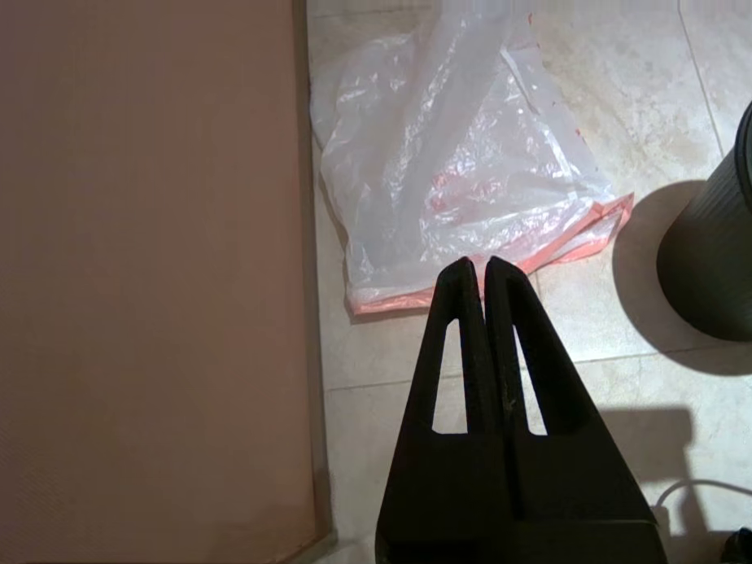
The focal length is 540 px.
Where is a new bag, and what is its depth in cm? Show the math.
Location: (452, 163)
Edges: (326, 187), (568, 110)
Size in pixels = √((568 − 326)² + (187 − 110)²) = 254 px
Real size ≈ 37.2 cm
Distance from the camera = focal length × real size / size in pixels = 540 × 37.2 / 254 = 79.1 cm
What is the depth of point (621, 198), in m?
0.74
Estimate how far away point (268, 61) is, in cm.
63.9
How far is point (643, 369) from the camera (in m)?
0.69
